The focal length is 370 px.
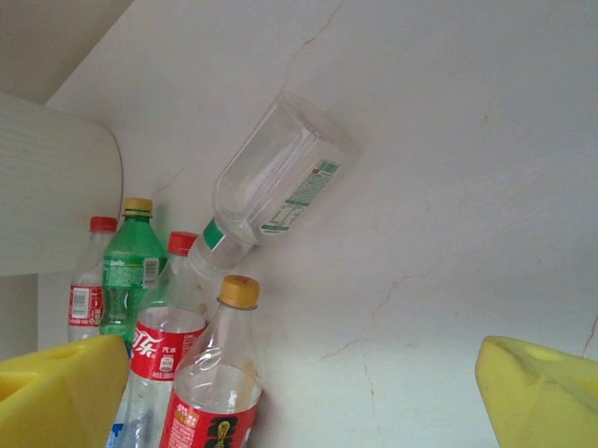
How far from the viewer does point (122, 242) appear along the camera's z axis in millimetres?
380

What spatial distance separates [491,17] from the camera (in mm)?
220

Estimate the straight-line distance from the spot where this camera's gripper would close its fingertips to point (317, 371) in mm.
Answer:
200

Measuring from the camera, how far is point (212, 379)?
10.65 inches

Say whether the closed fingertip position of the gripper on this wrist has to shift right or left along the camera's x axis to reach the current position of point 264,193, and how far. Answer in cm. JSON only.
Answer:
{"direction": "left", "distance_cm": 2.4}

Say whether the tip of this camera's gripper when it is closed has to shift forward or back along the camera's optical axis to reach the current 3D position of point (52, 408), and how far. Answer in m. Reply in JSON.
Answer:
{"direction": "back", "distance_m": 0.025}

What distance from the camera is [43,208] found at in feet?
1.349

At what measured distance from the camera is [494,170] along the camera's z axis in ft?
0.697

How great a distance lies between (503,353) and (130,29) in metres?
0.595

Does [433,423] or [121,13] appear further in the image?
[121,13]

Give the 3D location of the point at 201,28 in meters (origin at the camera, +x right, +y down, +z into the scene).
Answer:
(-0.107, -0.218, 0.405)

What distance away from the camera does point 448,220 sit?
22.6cm

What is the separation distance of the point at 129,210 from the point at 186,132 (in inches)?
4.16

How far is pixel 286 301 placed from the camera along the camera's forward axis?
301 mm

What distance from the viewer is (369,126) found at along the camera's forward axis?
266 mm

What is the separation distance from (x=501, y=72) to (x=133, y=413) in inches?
15.64

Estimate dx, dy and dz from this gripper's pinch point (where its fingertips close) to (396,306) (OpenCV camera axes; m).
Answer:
(0.065, 0.021, 0.149)

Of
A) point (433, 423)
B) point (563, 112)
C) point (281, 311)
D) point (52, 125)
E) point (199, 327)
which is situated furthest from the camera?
point (52, 125)

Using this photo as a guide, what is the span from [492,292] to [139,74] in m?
0.486

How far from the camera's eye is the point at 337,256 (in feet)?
0.899

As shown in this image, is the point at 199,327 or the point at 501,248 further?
the point at 199,327

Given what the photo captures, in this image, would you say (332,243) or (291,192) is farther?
(332,243)

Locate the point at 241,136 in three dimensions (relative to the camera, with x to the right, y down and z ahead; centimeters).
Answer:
(-5.3, -8.3, 35.0)

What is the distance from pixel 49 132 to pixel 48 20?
23.9 centimetres

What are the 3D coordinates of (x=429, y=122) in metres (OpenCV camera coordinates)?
(0.086, -0.066, 0.238)

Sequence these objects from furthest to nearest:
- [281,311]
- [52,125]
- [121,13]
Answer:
1. [121,13]
2. [52,125]
3. [281,311]

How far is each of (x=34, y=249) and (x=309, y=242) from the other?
353mm
